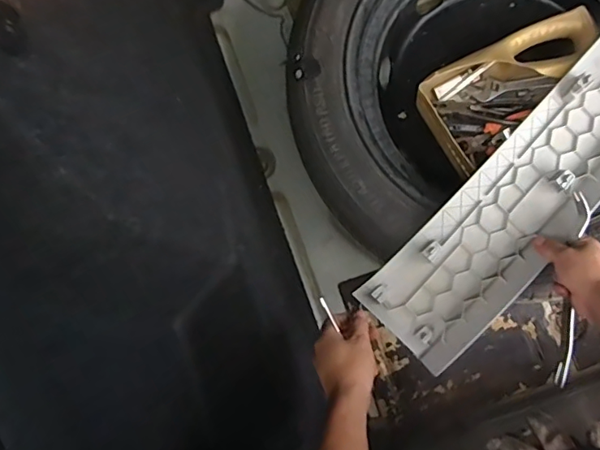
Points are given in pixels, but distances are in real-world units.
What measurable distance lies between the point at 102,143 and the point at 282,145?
43.1 centimetres

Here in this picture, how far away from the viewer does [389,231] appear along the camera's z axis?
0.68 metres

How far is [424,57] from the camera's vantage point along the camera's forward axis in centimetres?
82.7

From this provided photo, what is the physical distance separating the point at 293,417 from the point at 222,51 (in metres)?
0.59

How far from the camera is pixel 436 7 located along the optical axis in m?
0.81

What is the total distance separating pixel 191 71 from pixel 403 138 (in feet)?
1.08

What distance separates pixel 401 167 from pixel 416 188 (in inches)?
1.59

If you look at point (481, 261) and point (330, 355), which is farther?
point (481, 261)

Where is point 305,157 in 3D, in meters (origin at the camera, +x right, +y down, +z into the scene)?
(0.013, -0.097, 0.743)

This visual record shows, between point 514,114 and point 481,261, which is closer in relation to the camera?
point 481,261

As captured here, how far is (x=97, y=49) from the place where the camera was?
1.684ft

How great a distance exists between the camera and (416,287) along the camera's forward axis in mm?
657

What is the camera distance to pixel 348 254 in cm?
84.3

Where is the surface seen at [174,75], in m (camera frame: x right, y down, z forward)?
(-0.150, -0.189, 0.684)

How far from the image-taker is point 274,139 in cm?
87.7

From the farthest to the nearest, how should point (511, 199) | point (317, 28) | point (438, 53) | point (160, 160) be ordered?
1. point (438, 53)
2. point (317, 28)
3. point (511, 199)
4. point (160, 160)

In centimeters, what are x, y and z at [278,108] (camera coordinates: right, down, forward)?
(-3.1, -19.8, 88.9)

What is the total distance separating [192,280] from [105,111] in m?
0.20

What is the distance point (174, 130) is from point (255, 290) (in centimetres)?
21.3

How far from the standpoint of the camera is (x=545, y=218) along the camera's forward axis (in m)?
0.64

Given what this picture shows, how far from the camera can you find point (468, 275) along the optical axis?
2.133 ft

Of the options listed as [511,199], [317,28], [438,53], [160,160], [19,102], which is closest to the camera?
[19,102]

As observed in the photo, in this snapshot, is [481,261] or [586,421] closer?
[481,261]
